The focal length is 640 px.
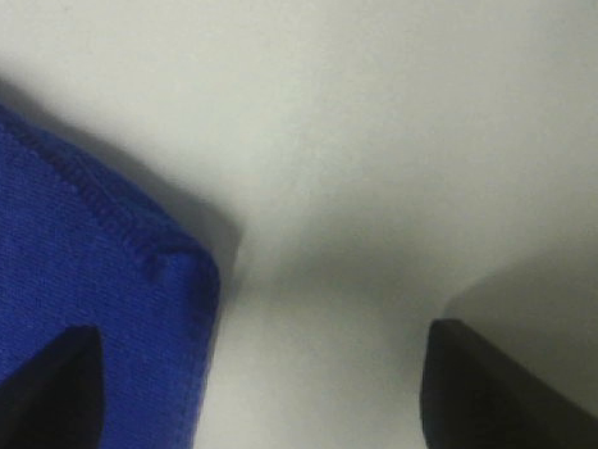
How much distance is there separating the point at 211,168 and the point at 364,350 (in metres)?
0.052

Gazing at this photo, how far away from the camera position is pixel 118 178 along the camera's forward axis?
148mm

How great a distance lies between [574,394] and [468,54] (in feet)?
0.223

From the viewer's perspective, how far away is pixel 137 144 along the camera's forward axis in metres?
0.149

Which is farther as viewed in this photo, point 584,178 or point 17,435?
point 584,178

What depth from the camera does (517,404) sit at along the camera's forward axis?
0.091 meters

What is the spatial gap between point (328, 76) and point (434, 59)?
0.069 feet

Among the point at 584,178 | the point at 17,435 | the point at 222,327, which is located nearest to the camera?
the point at 17,435

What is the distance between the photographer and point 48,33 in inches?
5.91

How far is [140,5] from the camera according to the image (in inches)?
5.52

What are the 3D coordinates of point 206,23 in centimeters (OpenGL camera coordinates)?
(-2.0, 4.3, -13.6)

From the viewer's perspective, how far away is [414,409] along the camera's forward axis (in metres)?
0.140

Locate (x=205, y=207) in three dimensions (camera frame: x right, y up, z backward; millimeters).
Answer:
(-22, 4, -147)

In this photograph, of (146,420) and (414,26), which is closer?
(414,26)

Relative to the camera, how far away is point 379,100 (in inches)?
5.04

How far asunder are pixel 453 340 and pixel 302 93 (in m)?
0.058

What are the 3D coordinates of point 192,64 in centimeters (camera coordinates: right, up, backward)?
(-2.3, 3.5, -13.9)

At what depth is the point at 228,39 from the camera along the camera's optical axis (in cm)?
13.5

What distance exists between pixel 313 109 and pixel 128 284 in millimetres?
60

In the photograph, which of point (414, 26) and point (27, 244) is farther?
point (27, 244)

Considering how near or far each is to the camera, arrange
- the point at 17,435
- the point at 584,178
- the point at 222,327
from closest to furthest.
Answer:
the point at 17,435, the point at 584,178, the point at 222,327

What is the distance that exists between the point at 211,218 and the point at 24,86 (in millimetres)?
59

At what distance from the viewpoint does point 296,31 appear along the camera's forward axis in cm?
13.0
